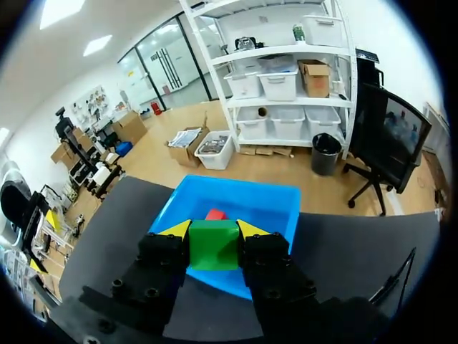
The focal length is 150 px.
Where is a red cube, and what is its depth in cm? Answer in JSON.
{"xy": [216, 213], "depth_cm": 26.5}
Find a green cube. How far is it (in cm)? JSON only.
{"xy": [215, 244], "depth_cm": 9.2}
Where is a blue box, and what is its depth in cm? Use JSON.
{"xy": [279, 204], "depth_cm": 24.4}
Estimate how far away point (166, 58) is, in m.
2.728
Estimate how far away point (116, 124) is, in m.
2.509
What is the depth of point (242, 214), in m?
0.281
